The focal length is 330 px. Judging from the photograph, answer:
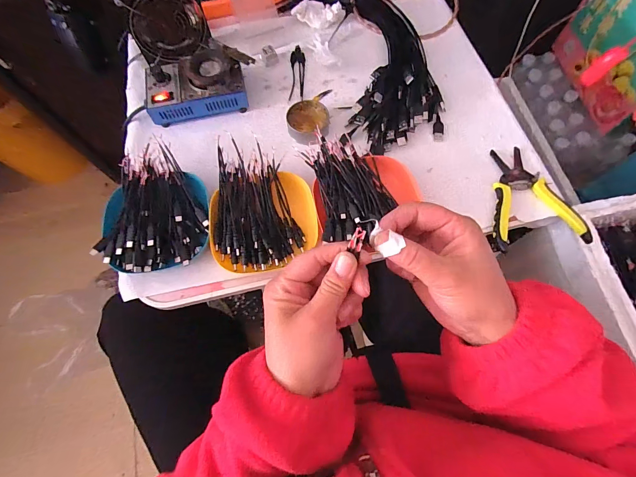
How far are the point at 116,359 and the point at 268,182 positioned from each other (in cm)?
31.2

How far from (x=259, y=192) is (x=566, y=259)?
45.5cm

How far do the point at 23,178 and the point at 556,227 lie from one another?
1.466 meters

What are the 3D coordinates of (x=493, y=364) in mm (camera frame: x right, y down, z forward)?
(131, 94, 246)

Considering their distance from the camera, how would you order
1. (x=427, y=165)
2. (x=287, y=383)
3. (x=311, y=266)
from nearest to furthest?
(x=287, y=383)
(x=311, y=266)
(x=427, y=165)

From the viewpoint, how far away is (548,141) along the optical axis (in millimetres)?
848

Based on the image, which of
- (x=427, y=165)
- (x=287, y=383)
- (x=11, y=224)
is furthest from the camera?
(x=11, y=224)

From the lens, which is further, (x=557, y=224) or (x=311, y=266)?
(x=557, y=224)

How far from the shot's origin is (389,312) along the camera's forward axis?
1.578 ft

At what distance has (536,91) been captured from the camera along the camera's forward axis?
910mm

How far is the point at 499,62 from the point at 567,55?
0.674 ft

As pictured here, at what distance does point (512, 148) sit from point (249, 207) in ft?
1.285

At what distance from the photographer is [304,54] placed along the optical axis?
572mm

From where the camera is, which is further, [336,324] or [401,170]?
[401,170]

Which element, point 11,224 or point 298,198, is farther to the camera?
point 11,224

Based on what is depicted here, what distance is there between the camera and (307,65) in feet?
1.858

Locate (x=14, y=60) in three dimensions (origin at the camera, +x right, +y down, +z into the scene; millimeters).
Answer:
(-632, -372, 685)

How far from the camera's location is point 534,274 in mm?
553

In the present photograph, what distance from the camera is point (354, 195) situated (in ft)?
1.378

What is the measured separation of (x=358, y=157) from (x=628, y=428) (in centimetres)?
36.7

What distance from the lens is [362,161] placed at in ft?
1.479

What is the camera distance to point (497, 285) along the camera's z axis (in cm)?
24.8

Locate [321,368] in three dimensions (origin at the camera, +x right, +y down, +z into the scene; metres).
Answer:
(0.002, 0.094, 0.237)
